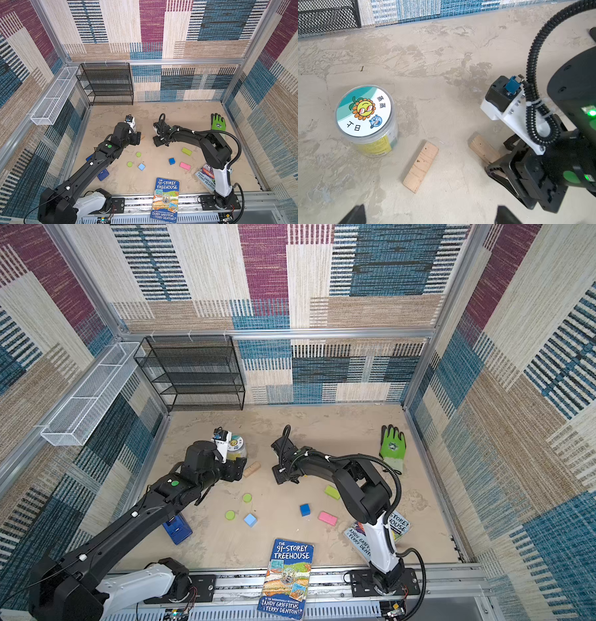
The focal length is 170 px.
Fingertips to the tin @ (365, 112), what's the distance? I need it in inches. Reply in plain English. The fingertips are 7.1 inches from the tin @ (365, 112).
